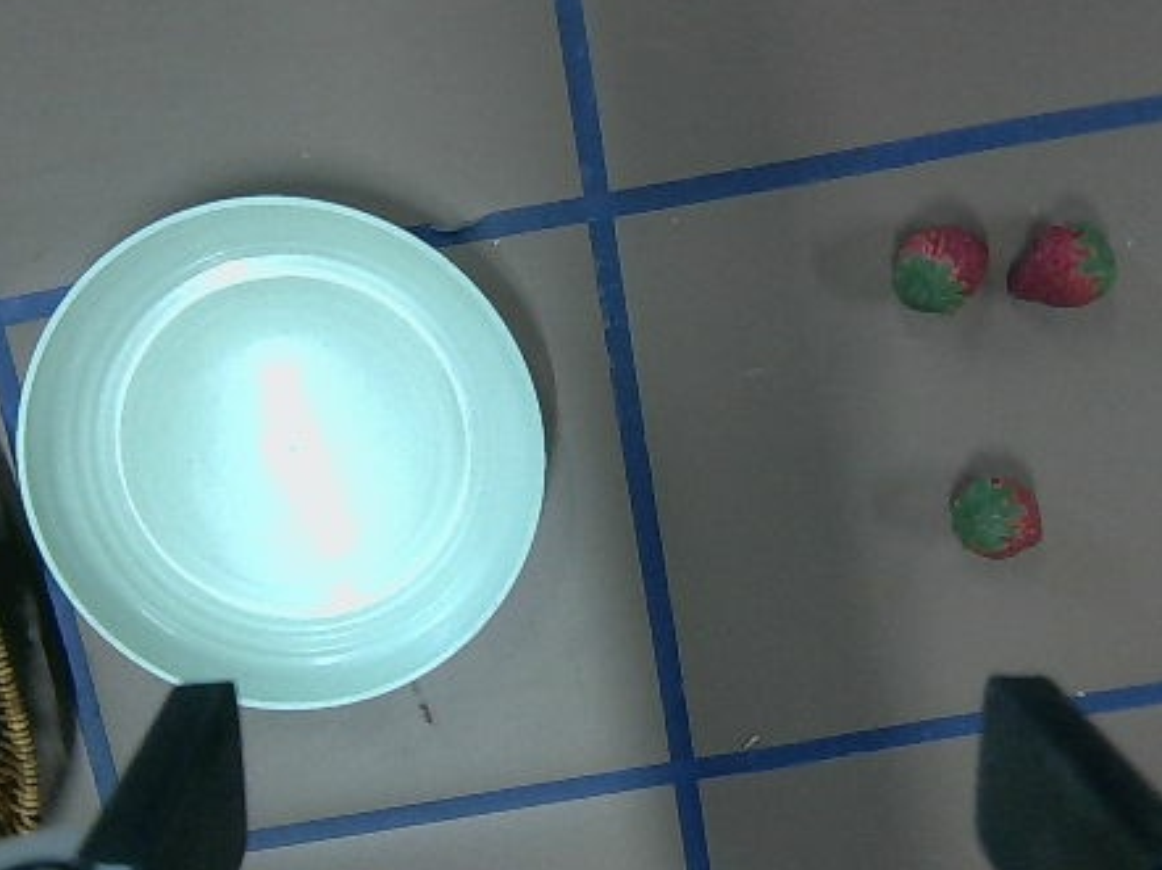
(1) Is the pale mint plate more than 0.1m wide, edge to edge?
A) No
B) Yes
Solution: B)
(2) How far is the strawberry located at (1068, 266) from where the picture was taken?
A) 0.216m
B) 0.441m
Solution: B)
